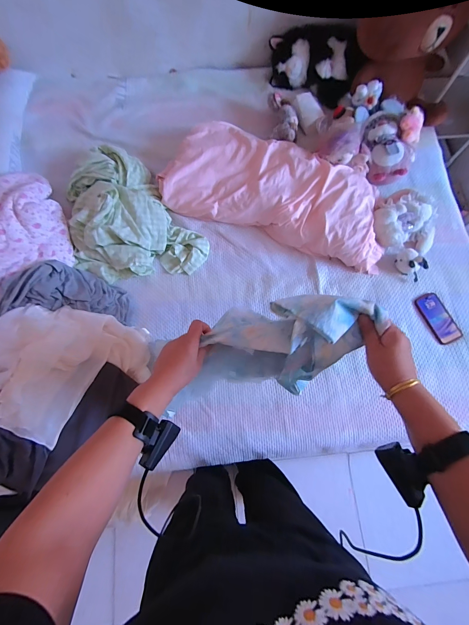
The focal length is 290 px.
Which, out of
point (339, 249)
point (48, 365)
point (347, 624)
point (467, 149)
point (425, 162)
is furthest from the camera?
point (467, 149)

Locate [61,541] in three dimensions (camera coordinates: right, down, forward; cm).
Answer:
(-17.1, 22.7, 28.2)

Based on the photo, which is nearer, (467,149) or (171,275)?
(171,275)

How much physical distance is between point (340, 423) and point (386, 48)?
1.318 metres

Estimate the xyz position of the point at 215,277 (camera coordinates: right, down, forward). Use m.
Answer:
(-0.066, -0.125, 1.016)

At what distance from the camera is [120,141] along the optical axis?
1145mm

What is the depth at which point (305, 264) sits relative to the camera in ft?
3.399

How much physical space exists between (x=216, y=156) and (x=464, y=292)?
101.3cm

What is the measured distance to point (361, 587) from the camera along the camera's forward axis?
0.732ft

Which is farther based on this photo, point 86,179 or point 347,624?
point 86,179

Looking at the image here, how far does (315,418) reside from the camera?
880 millimetres

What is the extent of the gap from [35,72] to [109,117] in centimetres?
36.4

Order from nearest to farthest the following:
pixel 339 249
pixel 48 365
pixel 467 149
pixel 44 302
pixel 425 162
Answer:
pixel 48 365
pixel 44 302
pixel 339 249
pixel 425 162
pixel 467 149

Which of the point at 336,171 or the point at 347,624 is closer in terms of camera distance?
the point at 347,624

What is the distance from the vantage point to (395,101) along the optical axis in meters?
1.129

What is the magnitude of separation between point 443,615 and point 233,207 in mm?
1775

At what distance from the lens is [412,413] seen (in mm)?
366

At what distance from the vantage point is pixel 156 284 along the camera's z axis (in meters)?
1.004

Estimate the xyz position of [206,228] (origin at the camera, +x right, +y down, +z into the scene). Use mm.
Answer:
(-105, -315, 1063)

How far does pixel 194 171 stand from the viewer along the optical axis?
1029 mm

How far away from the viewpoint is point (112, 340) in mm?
890

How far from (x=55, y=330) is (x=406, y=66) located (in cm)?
167.4

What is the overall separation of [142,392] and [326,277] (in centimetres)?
79.6
